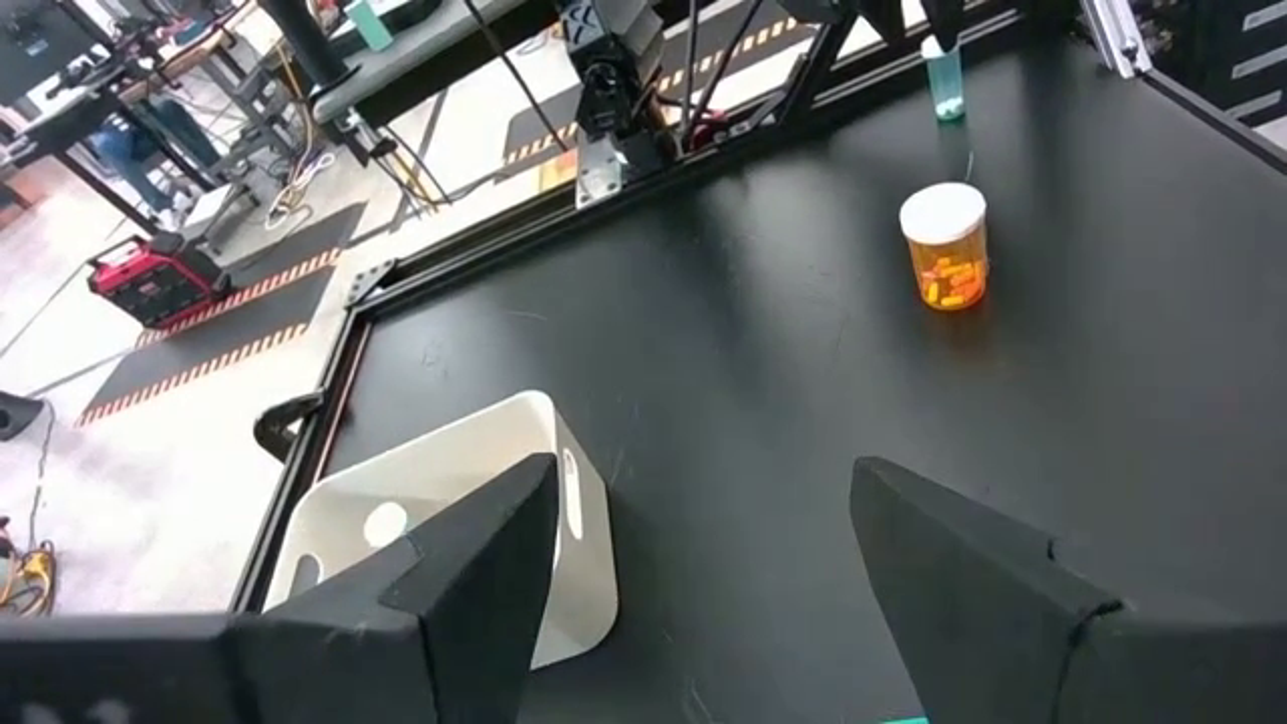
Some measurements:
> Between the white cap located at (x=940, y=214) and the red generator, which is wider in real life?
the red generator
> which direction does the red generator need to be dragged to reach the white cap located at (x=940, y=214), right or left?
right
> The white cap located at (x=940, y=214) doesn't move, so does the red generator have to travel farther from the camera or closer to the camera to get to it?
closer
